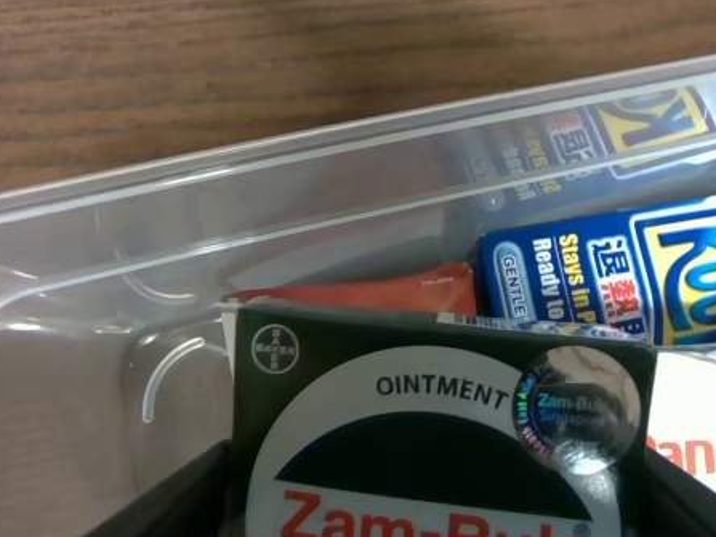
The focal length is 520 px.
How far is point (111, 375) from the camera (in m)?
0.17
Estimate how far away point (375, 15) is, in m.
0.20
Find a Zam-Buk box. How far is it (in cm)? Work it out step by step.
Pixel: (441, 430)
Edges: (234, 433), (646, 433)
Apparent span = 646 − 234 = 412 px
True span ≈ 6.2 cm
Depth = focal length × true span ÷ apparent span = 520 × 6.2 ÷ 412 = 7.8 cm
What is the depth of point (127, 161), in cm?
18.3
